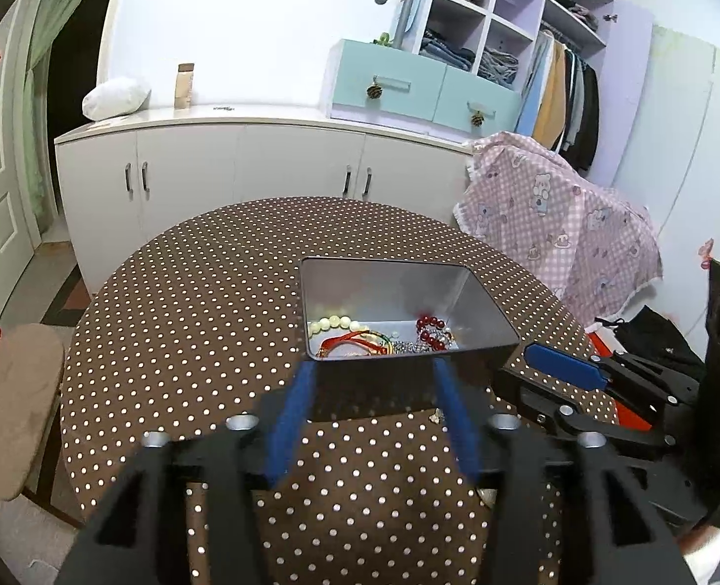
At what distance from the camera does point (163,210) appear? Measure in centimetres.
Around 85.9 cm.
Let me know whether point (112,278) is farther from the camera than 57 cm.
No.
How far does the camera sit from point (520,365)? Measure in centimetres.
Depth: 26.0 cm.
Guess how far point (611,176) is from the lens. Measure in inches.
38.9 in.
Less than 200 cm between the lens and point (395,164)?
Yes.
